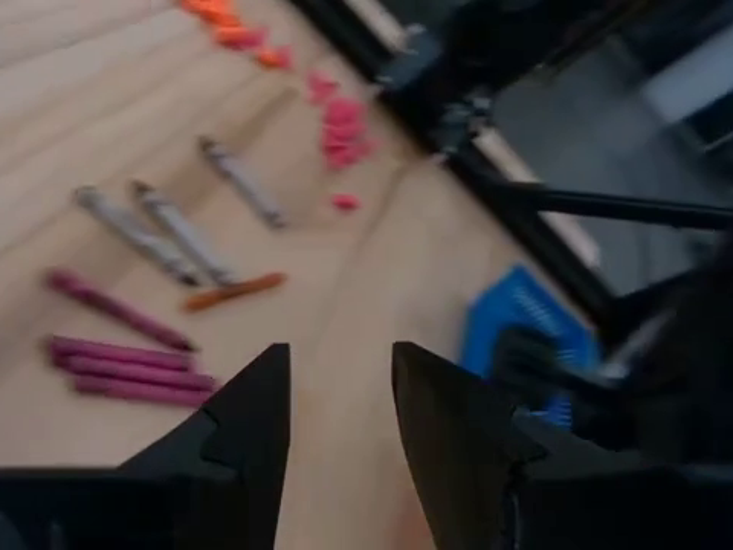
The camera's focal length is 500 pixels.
<question>Pushed sideways the long way to the frame's border, which border does the magenta crayon seen at (64, 281) hit, left or right?</question>
<answer>right</answer>
<question>If a horizontal line sweeps down the photo from its top edge, which would it touch first, the pink crayon seen at (64, 346) or the grey-white crayon seen at (116, 219)?</question>
<answer>the grey-white crayon</answer>
<question>Sliding a ruler held flat across the picture from its top edge downward, which of the grey-white crayon seen at (116, 219) or the pink crayon seen at (64, 346) does the ruler reach first?</question>
<answer>the grey-white crayon</answer>
<question>After a vertical flip (top swapped with bottom), which half of the image would the magenta crayon seen at (64, 281) be in, right or left?</question>
<answer>left</answer>
<question>A crop window starts centred on the image; to bring it closer to the pink crayon seen at (64, 346), should it slide left or right?</question>
<answer>left</answer>
